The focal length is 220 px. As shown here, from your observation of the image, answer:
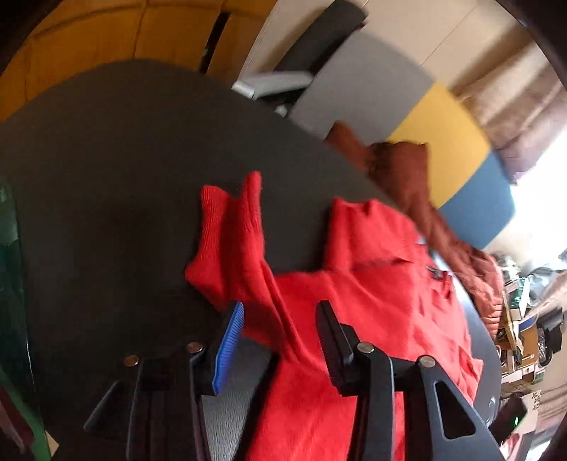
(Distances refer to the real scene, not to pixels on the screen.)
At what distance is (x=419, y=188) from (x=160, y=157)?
632 mm

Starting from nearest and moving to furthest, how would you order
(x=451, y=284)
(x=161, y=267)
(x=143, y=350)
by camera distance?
(x=143, y=350) → (x=161, y=267) → (x=451, y=284)

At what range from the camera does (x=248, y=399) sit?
5.35 inches

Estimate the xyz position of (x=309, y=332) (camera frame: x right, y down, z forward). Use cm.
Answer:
(2.4, 6.9, 16.2)

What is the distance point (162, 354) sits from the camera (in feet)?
0.417

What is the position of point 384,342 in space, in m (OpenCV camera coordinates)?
(0.091, 0.084, 0.160)

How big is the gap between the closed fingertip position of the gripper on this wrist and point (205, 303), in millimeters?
66

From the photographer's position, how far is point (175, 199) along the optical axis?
18.8 cm

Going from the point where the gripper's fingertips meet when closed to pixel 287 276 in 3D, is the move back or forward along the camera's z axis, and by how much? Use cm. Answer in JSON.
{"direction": "forward", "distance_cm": 5.3}

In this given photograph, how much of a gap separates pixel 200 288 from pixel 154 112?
10.16 inches

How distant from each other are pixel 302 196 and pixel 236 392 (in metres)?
0.221

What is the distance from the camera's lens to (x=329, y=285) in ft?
0.587

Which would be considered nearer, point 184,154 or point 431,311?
point 184,154

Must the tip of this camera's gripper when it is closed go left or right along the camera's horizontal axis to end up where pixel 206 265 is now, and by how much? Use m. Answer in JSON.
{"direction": "left", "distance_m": 0.057}

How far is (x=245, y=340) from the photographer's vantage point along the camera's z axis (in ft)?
0.519

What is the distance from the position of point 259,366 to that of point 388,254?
0.185 meters

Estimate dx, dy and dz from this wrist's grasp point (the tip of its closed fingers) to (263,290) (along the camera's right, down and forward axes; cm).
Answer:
(-1.1, -0.3, 2.0)

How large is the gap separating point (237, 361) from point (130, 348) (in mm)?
83

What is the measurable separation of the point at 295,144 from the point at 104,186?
0.886 ft

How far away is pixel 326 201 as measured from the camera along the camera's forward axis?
279 mm

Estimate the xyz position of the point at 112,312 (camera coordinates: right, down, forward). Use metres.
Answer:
(-0.125, 0.050, 0.122)

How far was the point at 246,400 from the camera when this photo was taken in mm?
135

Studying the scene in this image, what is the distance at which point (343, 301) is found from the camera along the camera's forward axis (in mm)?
176

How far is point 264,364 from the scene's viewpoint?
0.155m

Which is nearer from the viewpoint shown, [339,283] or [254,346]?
[254,346]

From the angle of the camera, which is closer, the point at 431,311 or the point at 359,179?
the point at 431,311

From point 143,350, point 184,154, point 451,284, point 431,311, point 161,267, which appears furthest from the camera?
point 451,284
